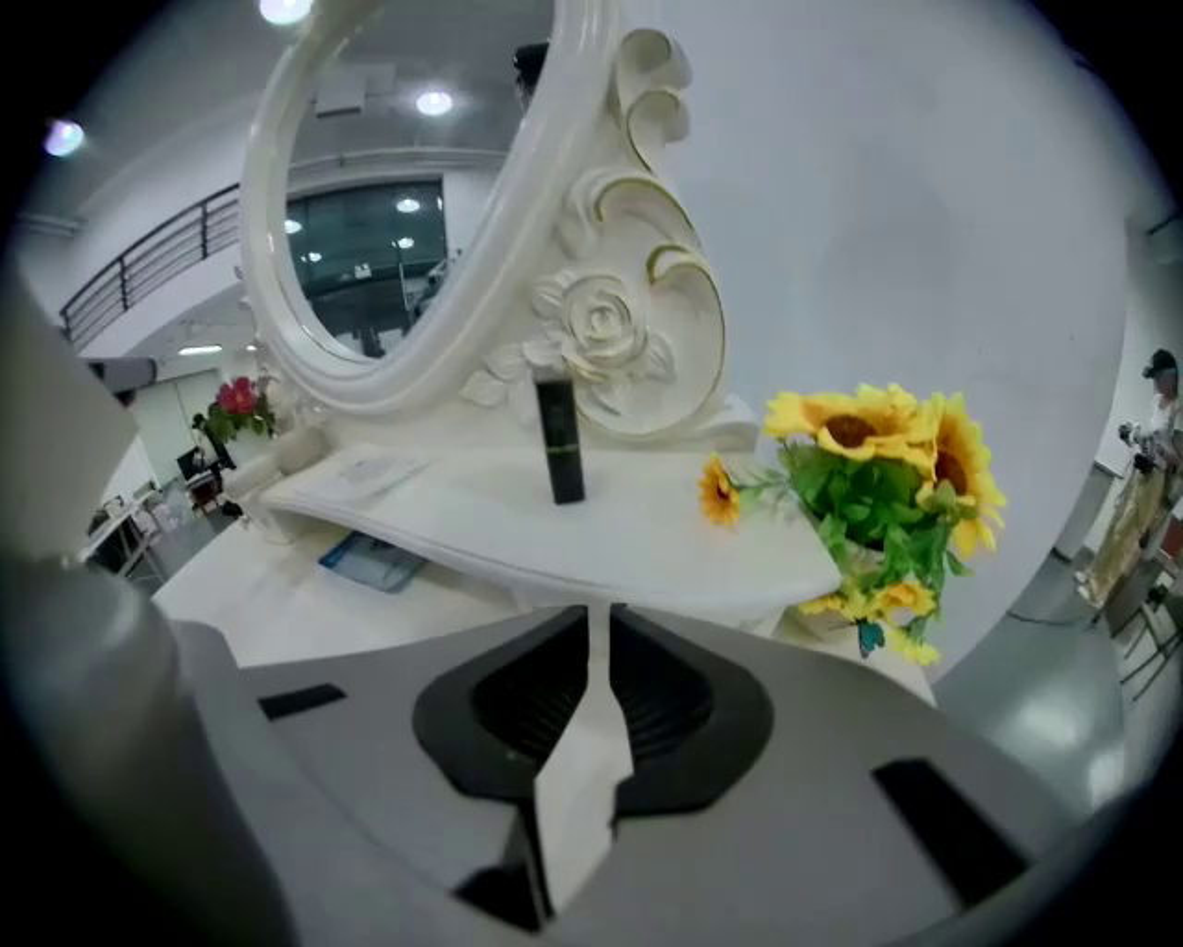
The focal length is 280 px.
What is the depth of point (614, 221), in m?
0.145
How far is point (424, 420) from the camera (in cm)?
24.7
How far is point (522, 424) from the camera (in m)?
0.231
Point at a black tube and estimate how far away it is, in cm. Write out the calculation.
Position in the image: (561, 435)
Edges: (551, 371), (570, 503)
Apparent span = sqrt((570 - 551)**2 + (503 - 371)**2) = 133 px
Actual span ~ 7.6 cm
Distance = focal length * actual span / apparent span = 280 * 7.6 / 133 = 16.0 cm
